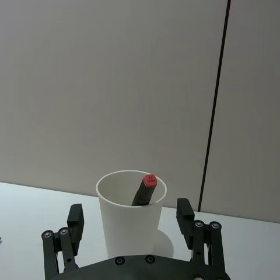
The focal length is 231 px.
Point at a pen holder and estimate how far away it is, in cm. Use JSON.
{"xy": [129, 224], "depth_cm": 25.2}
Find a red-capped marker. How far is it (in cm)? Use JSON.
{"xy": [145, 189], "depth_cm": 23.4}
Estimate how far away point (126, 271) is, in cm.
9.7
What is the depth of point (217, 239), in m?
0.128
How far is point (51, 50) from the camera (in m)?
0.386
